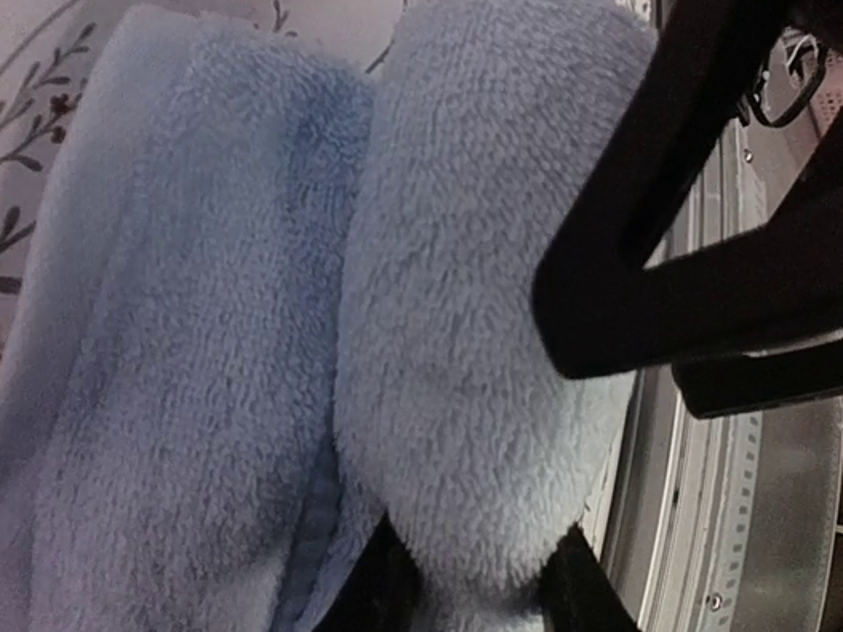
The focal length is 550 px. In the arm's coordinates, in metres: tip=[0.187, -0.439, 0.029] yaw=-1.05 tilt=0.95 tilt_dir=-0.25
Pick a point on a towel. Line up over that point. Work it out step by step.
Towel: at (154, 487)
Where the gripper would land: (382, 495)
Gap right in the image ≈ -0.054 m
Gap up in the image ≈ 0.009 m
Image right, in the arm's axes = (cos(yaw), sin(yaw)) = (cos(-1.05), sin(-1.05)) = (0.498, -0.867)
Image up, in the arm's axes = (-sin(yaw), cos(yaw)) = (0.867, 0.498)
Move = gap right × image right + gap up × image up = -0.054 × (0.498, -0.867) + 0.009 × (0.867, 0.498) = (-0.019, 0.051) m
New position = tip + move = (0.187, -0.439) + (-0.019, 0.051) = (0.168, -0.388) m
Distance to move = √((-0.019)² + 0.051²) = 0.054 m
Lined up already (within 0.02 m)? 0.054 ≥ 0.02, so no
